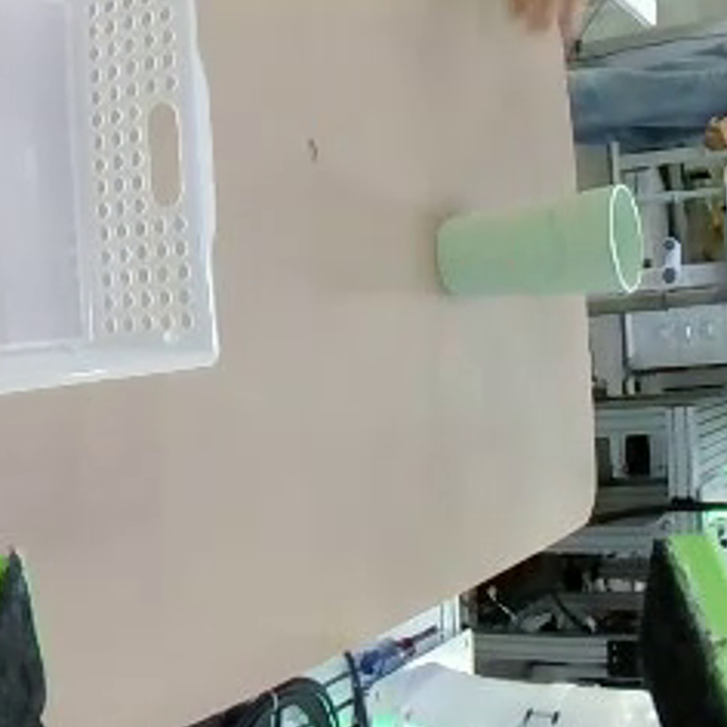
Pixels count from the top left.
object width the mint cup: 69 millimetres
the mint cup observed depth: 852 millimetres
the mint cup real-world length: 167 millimetres
